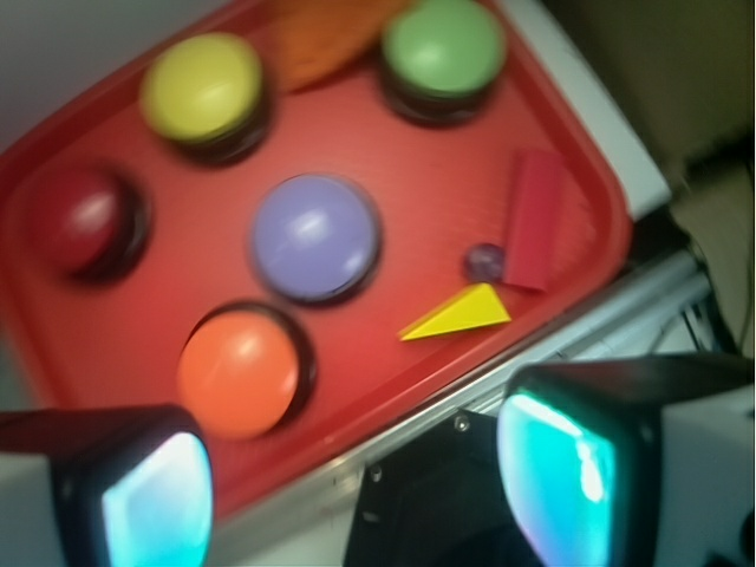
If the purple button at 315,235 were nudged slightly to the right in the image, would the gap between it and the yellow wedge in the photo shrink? Yes.
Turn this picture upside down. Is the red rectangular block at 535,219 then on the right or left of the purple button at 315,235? Left.
